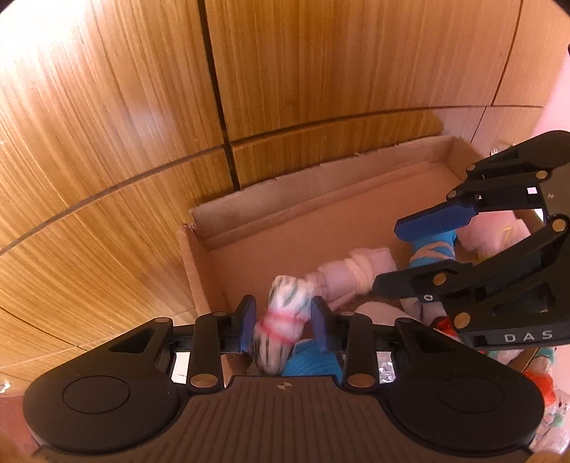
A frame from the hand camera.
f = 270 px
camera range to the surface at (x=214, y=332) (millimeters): 89
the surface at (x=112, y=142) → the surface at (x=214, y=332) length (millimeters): 127
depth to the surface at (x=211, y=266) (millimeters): 207
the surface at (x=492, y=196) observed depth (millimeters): 121
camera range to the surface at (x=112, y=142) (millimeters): 129
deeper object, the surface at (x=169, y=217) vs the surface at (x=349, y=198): surface at (x=349, y=198)
